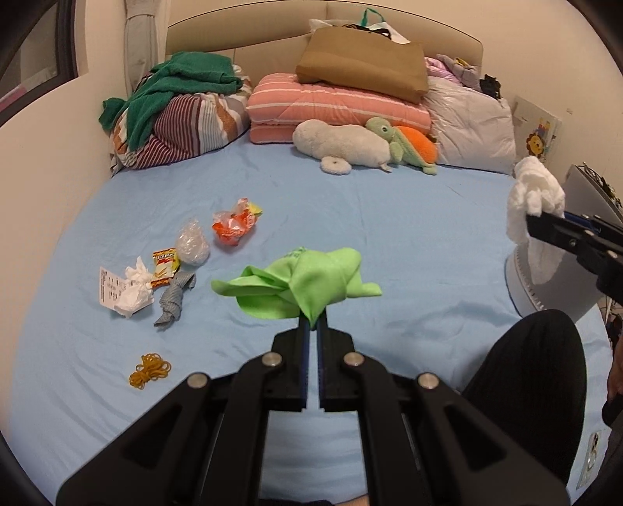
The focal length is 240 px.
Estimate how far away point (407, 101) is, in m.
0.64
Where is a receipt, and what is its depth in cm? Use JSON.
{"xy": [112, 289], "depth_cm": 31.9}
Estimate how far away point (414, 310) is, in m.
0.35
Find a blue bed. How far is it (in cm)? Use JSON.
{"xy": [428, 241], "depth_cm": 45.3}
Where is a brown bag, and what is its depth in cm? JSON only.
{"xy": [362, 64], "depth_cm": 56.3}
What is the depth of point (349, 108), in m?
0.63
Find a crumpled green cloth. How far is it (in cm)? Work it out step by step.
Position in the image: (308, 282)
Opposite edges: (285, 255), (306, 318)
Span in pixels = sqrt((306 - 285)**2 + (318 - 255)**2) = 66 px
True span ~ 3.1 cm
Distance from the camera = focal length * true span / span in pixels = 240 * 3.1 / 66 = 11.3 cm
